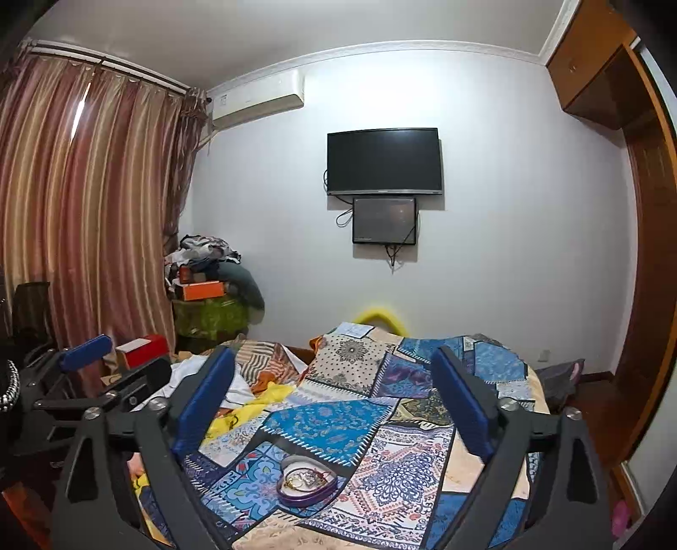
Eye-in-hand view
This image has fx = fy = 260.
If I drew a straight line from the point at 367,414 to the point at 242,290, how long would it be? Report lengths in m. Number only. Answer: 1.44
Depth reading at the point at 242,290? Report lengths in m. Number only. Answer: 1.79
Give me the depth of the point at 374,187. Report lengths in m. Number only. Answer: 1.51
